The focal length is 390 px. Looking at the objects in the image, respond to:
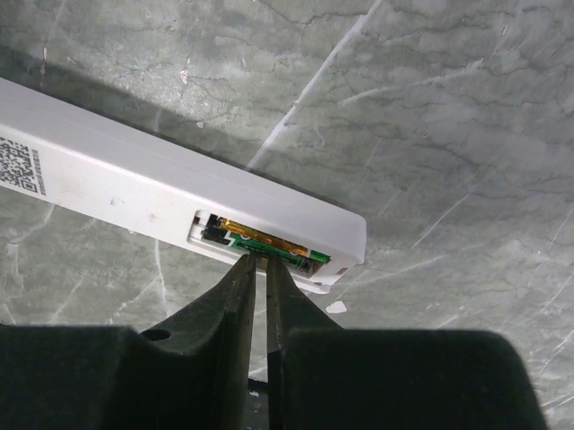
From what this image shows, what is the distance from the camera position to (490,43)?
0.122m

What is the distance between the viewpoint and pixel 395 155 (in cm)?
14.5

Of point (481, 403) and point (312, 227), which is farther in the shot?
point (312, 227)

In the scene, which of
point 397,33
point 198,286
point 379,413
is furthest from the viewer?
point 198,286

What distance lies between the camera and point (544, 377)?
217mm

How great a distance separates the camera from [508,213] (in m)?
0.157

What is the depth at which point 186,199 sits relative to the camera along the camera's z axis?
0.424 feet

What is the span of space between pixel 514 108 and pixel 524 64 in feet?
0.048

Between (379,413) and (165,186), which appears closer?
(379,413)

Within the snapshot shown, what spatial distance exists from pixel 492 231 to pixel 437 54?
7.9 cm

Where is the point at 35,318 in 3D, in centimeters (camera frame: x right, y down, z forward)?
(-13.7, 5.6, 20.6)

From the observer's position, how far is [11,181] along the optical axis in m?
0.133

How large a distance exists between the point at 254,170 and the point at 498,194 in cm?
9.5

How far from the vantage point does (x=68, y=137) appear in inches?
4.74

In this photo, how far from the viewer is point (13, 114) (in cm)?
11.7

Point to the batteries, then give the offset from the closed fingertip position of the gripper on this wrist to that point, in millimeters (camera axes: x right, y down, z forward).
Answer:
(256, 235), offset (-1, -11, -6)

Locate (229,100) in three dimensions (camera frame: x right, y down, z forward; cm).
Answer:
(-2.0, -4.0, 13.5)

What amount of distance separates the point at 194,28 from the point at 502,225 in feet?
0.456
